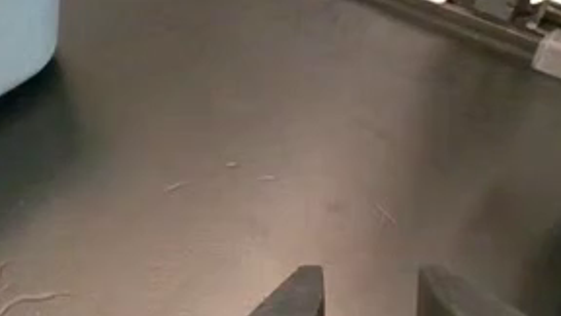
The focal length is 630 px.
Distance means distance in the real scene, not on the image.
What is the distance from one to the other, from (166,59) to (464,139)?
7.27 inches

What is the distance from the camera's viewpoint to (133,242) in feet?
0.926

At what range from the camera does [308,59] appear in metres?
0.407

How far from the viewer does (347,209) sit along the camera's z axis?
0.314 m

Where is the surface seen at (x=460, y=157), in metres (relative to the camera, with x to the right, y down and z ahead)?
(0.103, 0.000, 0.355)

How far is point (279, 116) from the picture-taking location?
1.186 feet

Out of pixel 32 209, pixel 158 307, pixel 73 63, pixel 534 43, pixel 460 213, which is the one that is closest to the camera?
pixel 158 307

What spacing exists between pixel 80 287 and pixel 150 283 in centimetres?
2.8

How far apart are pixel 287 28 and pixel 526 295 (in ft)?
0.780

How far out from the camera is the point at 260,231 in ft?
0.971

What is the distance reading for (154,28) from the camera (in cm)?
41.2

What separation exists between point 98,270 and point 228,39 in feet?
0.634

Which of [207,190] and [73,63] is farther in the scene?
[73,63]

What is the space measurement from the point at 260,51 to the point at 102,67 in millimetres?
98

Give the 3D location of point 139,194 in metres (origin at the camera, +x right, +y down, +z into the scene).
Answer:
(-0.067, 0.017, 0.304)

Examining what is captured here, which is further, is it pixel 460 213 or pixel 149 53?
pixel 149 53

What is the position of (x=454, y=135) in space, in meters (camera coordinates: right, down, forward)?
(0.103, -0.013, 0.368)

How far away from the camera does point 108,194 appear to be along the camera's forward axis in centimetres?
30.1

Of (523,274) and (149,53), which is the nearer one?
(523,274)

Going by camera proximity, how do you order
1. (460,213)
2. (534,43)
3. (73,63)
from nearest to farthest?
(460,213)
(73,63)
(534,43)

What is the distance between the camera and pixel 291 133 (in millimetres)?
351

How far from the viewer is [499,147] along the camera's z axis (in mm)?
365

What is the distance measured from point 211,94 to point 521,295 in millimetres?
199
